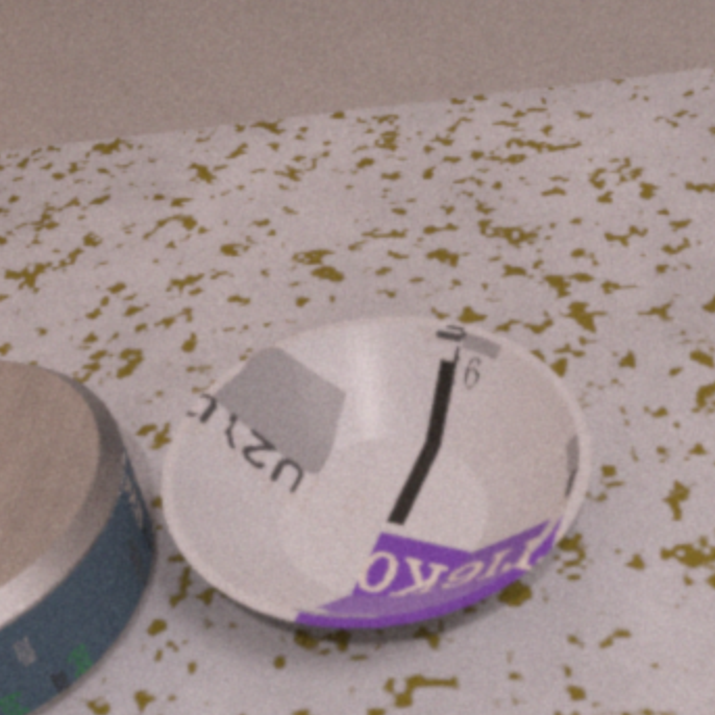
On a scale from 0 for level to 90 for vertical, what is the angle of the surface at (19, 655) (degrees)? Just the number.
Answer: 90
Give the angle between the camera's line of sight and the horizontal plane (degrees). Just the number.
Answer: 40
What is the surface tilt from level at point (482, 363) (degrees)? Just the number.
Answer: 45
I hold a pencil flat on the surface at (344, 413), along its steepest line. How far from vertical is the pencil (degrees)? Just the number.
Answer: 47
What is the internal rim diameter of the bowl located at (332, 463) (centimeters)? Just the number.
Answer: 8.5
